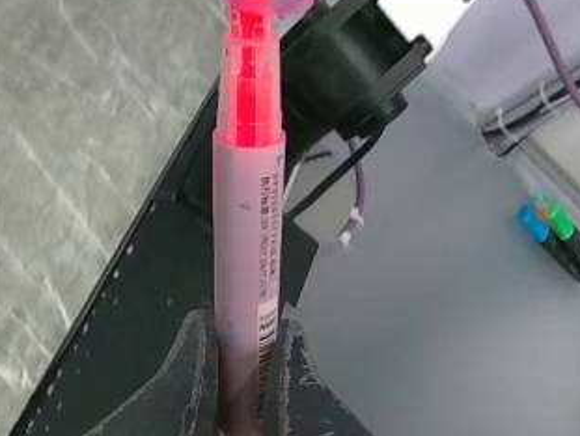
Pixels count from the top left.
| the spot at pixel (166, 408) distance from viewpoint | 3.7in. |
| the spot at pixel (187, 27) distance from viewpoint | 22.8in. |
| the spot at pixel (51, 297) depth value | 15.9in. |
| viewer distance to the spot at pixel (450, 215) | 27.4in. |
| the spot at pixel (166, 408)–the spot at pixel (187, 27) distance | 20.5in. |
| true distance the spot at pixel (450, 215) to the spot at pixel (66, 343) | 16.1in. |
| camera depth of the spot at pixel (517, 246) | 29.6in. |
